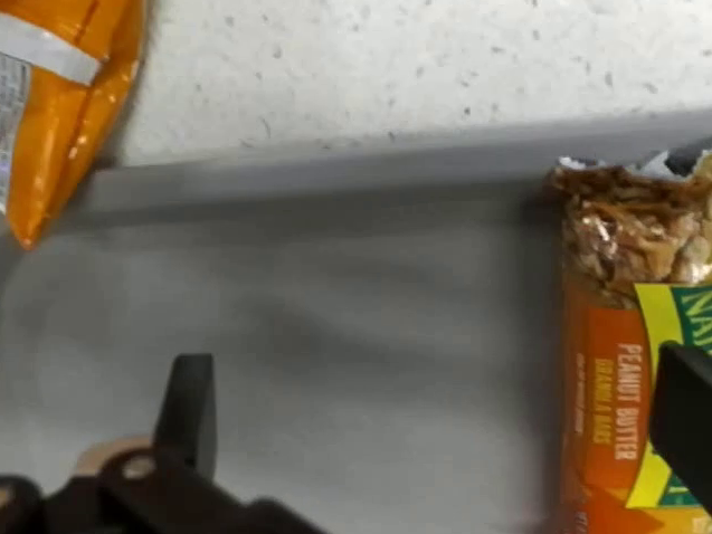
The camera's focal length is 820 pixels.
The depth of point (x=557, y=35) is 22.2 cm.
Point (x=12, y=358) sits 26.5 cm from the camera.
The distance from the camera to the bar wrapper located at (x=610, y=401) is 22.1 cm.
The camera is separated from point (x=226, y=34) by 22.8 cm.
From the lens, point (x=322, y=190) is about 22.2 cm away.
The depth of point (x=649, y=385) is 21.8 cm.
